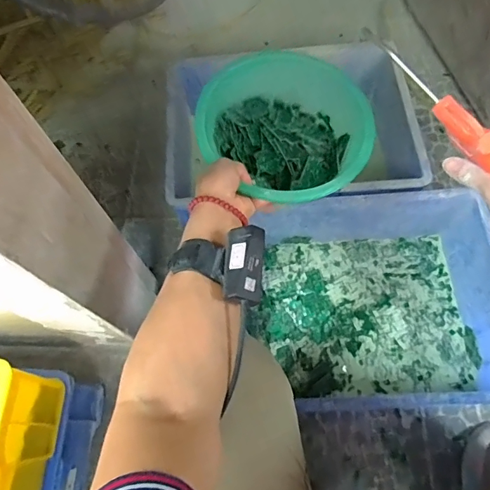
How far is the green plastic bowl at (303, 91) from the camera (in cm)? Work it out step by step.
Endpoints: (194, 126), (375, 126)
True span ~ 24.5 cm
Span in pixels = 375 - 194 = 181 px
Focal length ~ 430 px
Depth = focal length * true span / span in pixels = 430 * 24.5 / 181 = 58.2 cm
